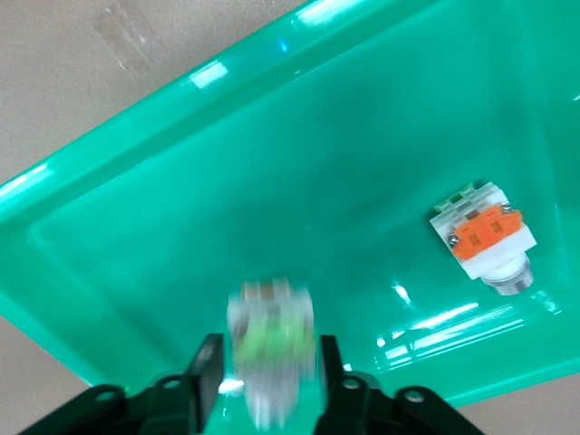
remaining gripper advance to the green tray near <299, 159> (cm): 3
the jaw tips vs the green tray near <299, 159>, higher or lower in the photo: lower
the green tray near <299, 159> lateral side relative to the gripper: right
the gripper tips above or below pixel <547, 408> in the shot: above
